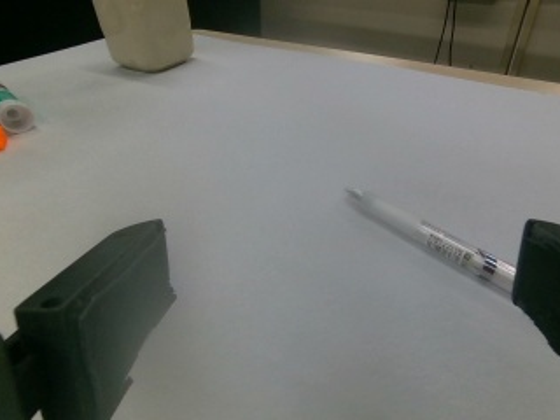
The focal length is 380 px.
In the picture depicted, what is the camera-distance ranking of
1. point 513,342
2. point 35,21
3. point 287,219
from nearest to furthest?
point 513,342 → point 287,219 → point 35,21

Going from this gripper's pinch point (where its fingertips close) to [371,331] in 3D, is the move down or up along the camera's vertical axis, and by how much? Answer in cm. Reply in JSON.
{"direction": "down", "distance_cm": 4.5}

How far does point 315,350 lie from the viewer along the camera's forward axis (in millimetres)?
154

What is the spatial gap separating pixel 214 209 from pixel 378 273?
107mm

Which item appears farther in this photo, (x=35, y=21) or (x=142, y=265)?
(x=35, y=21)

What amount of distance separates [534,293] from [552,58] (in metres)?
1.49

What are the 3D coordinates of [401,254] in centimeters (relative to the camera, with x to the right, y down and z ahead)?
(6.3, 2.3, 19.2)

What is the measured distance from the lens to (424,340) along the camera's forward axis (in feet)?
0.50

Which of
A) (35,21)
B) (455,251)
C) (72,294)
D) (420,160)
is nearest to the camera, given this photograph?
(72,294)

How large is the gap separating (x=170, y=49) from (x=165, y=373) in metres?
0.39

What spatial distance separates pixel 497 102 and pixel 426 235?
215 mm

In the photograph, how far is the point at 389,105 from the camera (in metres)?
0.34

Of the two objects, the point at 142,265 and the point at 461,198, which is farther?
the point at 461,198

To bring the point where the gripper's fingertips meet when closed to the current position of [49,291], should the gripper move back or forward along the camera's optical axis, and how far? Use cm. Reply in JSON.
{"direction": "back", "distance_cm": 4.7}

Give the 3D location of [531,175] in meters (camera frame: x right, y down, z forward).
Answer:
(0.165, -0.023, 0.238)

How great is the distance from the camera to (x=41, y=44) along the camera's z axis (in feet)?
2.82

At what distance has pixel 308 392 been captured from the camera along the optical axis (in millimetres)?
140

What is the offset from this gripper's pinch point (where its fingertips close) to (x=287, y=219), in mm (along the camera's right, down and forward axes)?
(-12, -1, 110)

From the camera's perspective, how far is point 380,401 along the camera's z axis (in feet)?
0.44

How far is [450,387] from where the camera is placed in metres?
0.14

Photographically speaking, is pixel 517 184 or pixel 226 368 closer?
pixel 226 368

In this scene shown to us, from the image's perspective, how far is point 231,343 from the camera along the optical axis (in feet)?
0.52

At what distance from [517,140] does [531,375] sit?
0.20 m

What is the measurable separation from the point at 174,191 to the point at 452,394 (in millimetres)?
193

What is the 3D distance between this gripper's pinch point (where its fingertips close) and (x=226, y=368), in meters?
0.08

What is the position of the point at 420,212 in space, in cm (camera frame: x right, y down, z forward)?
(8.2, 0.2, 21.7)

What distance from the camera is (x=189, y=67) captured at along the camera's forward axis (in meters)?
0.46
